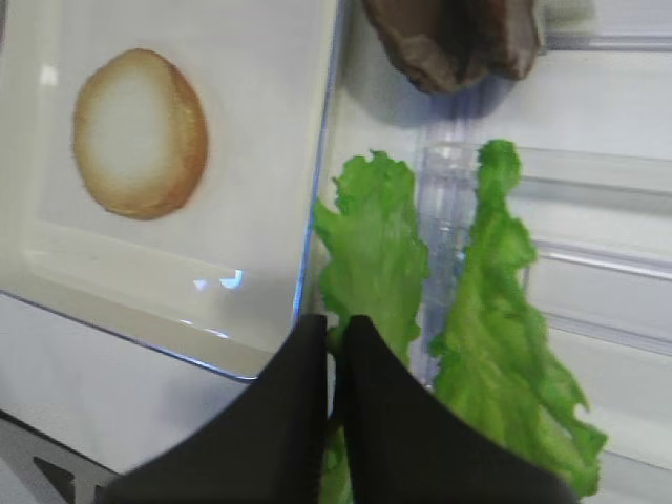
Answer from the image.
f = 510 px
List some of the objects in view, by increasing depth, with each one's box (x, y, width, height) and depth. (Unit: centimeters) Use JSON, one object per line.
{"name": "green lettuce leaf", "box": [433, 141, 174, 355], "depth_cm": 15.7}
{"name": "clear plastic container", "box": [539, 0, 133, 51], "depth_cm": 20.0}
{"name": "clear plastic container", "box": [413, 143, 259, 360], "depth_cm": 20.7}
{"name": "white tray", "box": [0, 0, 338, 377], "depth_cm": 29.0}
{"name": "bread bun", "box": [72, 49, 136, 170], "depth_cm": 29.0}

